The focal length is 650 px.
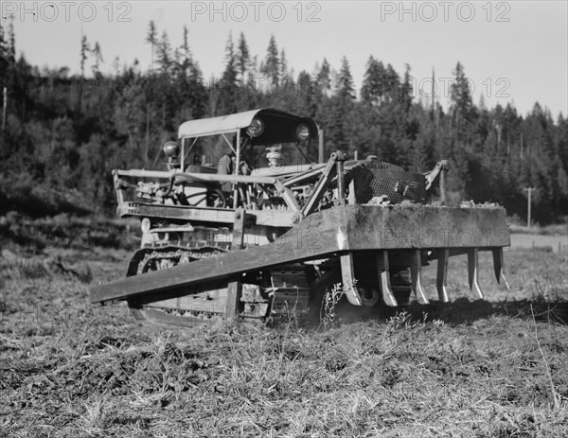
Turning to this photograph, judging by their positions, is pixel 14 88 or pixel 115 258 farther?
pixel 14 88

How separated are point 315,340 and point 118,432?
2.44 meters

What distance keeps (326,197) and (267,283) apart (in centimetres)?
114

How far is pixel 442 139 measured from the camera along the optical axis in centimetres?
4866

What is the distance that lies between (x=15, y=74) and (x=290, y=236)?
174 feet

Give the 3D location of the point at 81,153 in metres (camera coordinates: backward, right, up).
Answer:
(-44.44, -13.92, 4.50)

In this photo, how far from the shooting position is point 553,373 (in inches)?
191

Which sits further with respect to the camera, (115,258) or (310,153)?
(115,258)

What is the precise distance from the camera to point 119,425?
3979 millimetres

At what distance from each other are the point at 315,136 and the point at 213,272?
300 centimetres

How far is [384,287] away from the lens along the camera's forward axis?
602 cm

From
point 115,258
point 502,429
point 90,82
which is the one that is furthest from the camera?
point 90,82

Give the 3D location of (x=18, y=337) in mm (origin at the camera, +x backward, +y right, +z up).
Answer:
(-6820, -2807, -1251)

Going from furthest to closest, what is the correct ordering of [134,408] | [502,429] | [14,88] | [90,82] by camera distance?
[90,82], [14,88], [134,408], [502,429]

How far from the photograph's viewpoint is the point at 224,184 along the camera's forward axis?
8.35m

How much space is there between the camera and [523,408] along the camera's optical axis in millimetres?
3965

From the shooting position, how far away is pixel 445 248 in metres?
6.41

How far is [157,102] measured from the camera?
194ft

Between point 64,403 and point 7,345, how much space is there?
2.26 meters

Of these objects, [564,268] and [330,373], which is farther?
[564,268]

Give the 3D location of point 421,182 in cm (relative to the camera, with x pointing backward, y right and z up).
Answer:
(-753, 161, 43)

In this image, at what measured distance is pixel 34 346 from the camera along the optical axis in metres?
6.28

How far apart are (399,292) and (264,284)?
6.25 feet
